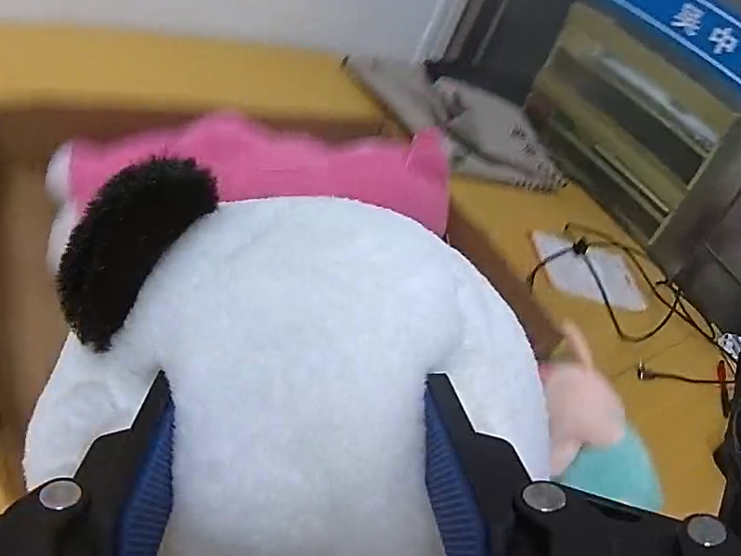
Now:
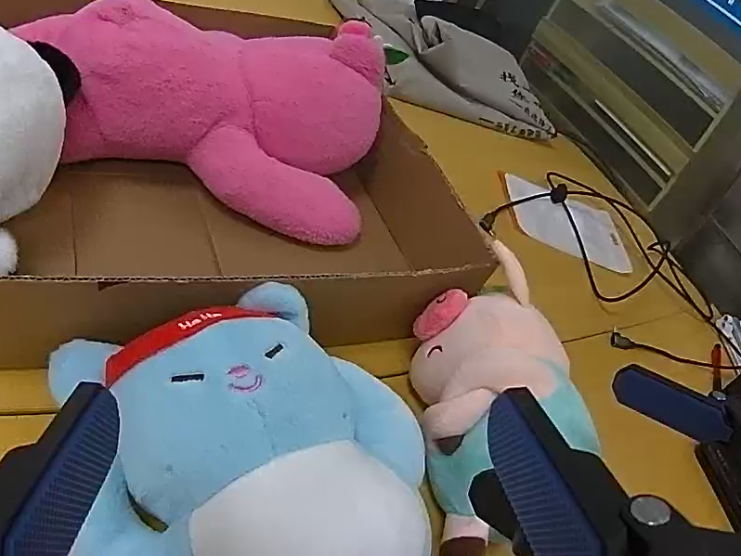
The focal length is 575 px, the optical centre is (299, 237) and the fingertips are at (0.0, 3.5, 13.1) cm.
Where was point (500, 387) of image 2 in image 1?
[575, 443]
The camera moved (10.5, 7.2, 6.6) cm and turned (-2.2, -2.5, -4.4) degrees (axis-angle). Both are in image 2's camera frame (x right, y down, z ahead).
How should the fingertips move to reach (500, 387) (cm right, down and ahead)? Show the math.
Match in image 1: (575, 443)
Lens distortion: too large to triangulate
Depth ~ 30.8 cm
Right of the camera ~ 11.5 cm
Down from the camera ~ 8.6 cm
From the fingertips = (right, down, depth) - fingertips = (11.5, 8.6, 30.8) - (0.0, 3.5, 13.1) = (11.5, 5.1, 17.7) cm
Is that point where the fingertips would close? no
